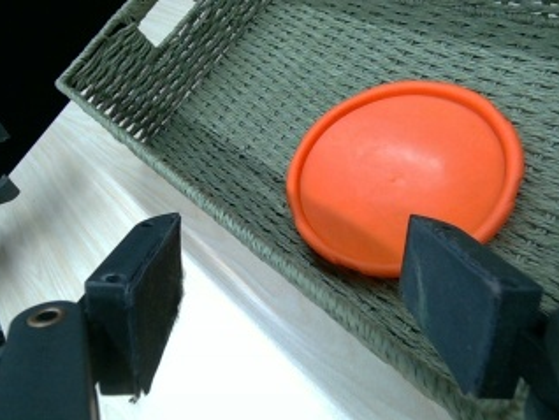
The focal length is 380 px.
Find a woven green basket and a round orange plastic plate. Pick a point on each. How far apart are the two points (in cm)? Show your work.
Woven green basket: pixel (210, 101), depth ≈ 40.3 cm
Round orange plastic plate: pixel (412, 152), depth ≈ 26.6 cm
Gap across the image ≈ 17.4 cm
Depth gap = 40.3 - 26.6 = 13.7 cm
Straight-line distance = √(gap across the image² + depth gap²) = √(17.4² + 13.7²) = 22.1 cm
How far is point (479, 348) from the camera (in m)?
0.07
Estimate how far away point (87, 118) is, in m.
0.52
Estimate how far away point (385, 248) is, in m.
0.24
